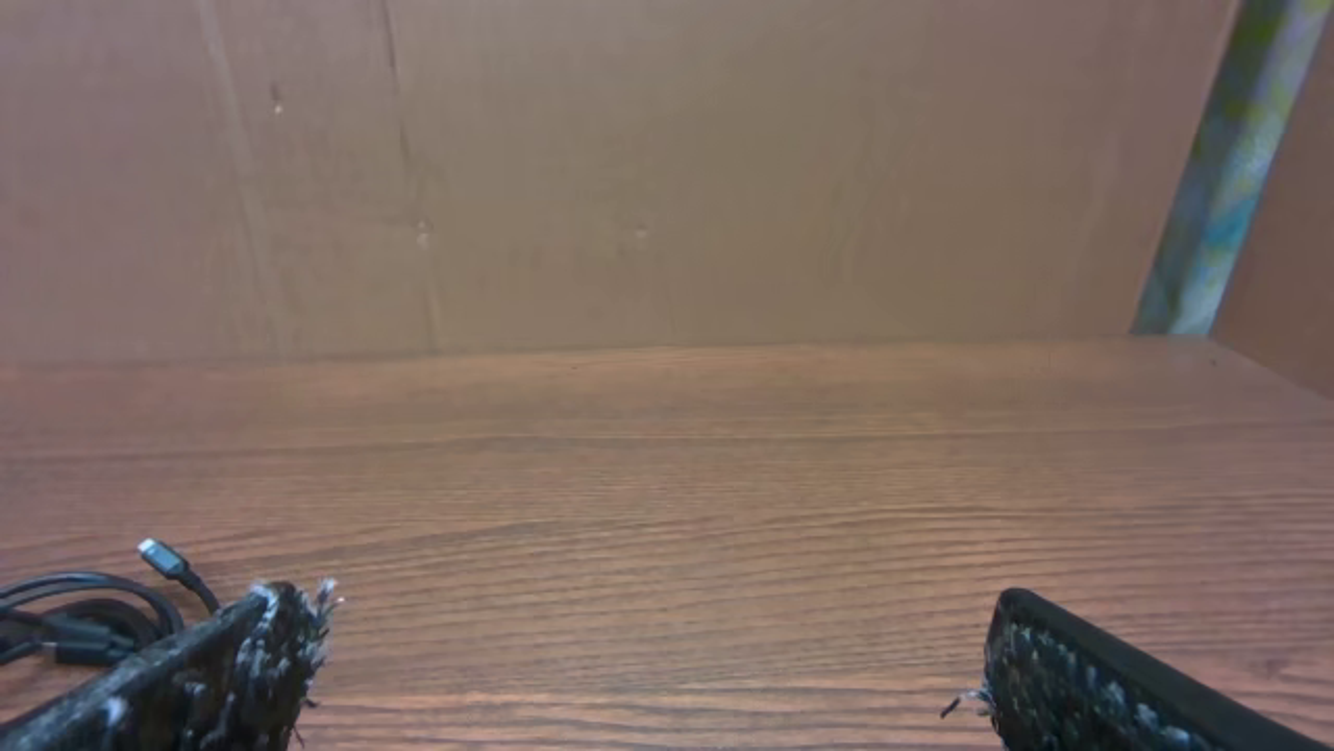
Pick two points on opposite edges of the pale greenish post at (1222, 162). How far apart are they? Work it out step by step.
Actual size ≈ 7.1 cm
Opposite edges: (1191, 151), (1266, 179)
Size in the image = sqrt((1266 - 1191)^2 + (179 - 151)^2) = 80 px
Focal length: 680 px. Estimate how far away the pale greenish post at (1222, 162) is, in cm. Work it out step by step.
Distance = focal length * actual size / size in the image = 680 * 7.1 / 80 = 60.4 cm
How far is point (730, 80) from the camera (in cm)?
54.7
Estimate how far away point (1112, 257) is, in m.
0.62
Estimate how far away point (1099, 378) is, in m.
0.57
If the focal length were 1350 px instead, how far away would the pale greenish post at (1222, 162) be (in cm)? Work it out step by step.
Distance = focal length * actual size / size in the image = 1350 * 7.1 / 80 = 119.8 cm
